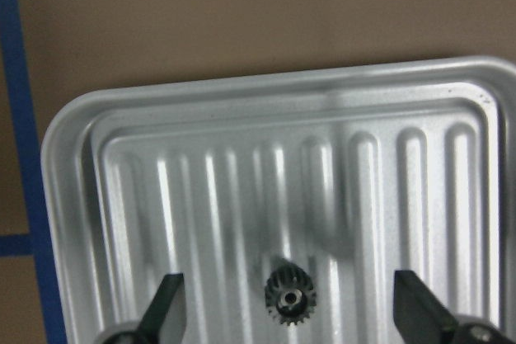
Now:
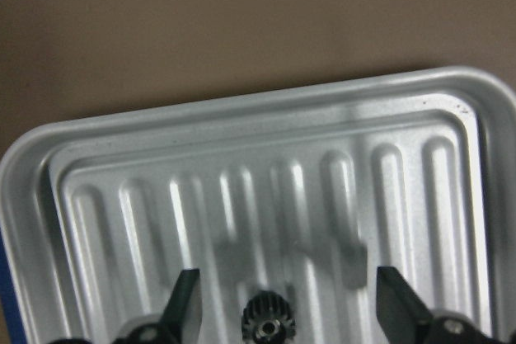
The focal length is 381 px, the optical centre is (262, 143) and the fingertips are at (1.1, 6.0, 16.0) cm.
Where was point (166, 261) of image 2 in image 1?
[197, 230]
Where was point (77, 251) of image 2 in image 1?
[112, 216]
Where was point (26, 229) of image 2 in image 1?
[67, 192]
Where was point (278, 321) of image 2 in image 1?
[300, 291]
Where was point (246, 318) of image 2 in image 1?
[271, 287]
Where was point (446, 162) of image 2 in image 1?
[467, 148]
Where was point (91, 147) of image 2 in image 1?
[133, 117]
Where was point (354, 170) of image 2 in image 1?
[380, 151]
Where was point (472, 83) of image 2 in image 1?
[496, 74]
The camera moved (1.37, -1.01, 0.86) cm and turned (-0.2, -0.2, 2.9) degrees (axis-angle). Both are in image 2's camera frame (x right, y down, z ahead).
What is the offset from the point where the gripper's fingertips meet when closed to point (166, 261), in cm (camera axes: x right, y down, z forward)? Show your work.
Same point in image 1: (197, 230)
Lens distortion: small
Without the rotation = (197, 230) rotated by (0.2, 0.2, -2.9) degrees = (203, 232)
Shift in x = 203 − 166 = 37 px
Pixels from centre = 203 − 262 = -59 px
Depth = (focal length × move right − pixels from centre × move ahead) / shift = (381 × 1.37 − (-59) × 0.86) / 37 = (521.97 − (-50.74)) / 37 = 572.71 / 37 = 15.5 cm
Right of the camera = (x − centre x) × depth / focal length = (166 − 262) × 15.5 / 381 = -3.9 cm
Down from the camera = (y − centre y) × depth / focal length = (261 − 143) × 15.5 / 381 = 4.8 cm
From the fingertips = (right, down, depth) − fingertips = (-3.9, 4.8, 15.5) − (1.1, 6.0, 16.0) = (-5.0, -1.2, -0.5) cm
Between the fingers? maybe
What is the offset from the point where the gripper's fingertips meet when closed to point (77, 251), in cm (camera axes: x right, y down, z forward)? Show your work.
Same point in image 1: (112, 216)
Lens distortion: small
Without the rotation = (112, 216) rotated by (0.2, 0.2, -2.9) degrees = (117, 222)
Shift in x = 117 − 77 = 40 px
Pixels from centre = 117 − 262 = -145 px
Depth = (focal length × move right − pixels from centre × move ahead) / shift = (381 × 1.37 − (-145) × 0.86) / 40 = (521.97 − (-124.7)) / 40 = 646.67 / 40 = 16.2 cm
Right of the camera = (x − centre x) × depth / focal length = (77 − 262) × 16.2 / 381 = -7.9 cm
Down from the camera = (y − centre y) × depth / focal length = (251 − 143) × 16.2 / 381 = 4.6 cm
From the fingertips = (right, down, depth) − fingertips = (-7.9, 4.6, 16.2) − (1.1, 6.0, 16.0) = (-9.0, -1.4, 0.2) cm
Between the fingers? no
